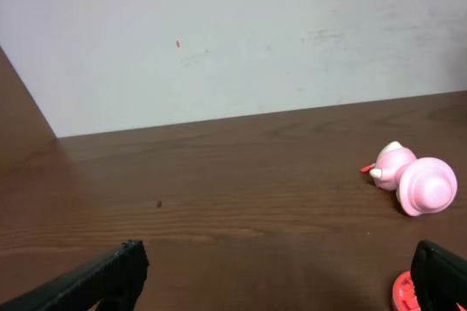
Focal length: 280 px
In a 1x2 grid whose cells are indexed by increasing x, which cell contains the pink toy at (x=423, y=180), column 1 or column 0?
column 1
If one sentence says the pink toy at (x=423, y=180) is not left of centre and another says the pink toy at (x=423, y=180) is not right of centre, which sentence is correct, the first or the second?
the first
